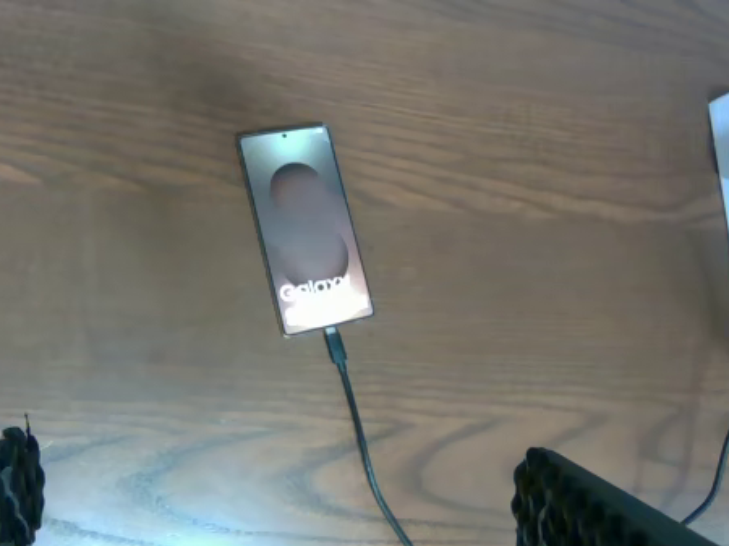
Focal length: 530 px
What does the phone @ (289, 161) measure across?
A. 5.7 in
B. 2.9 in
B.
